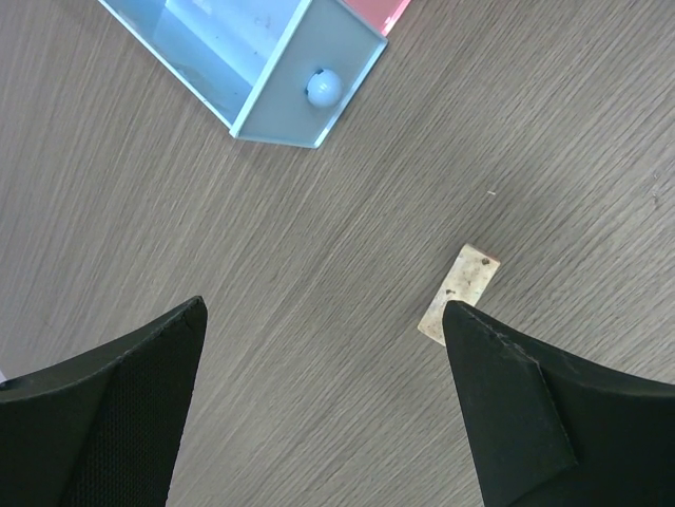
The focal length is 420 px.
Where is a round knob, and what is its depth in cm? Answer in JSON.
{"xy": [324, 87], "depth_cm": 20.5}
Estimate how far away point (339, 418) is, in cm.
27.2
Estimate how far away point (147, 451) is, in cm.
9.9
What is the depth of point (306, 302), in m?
0.27
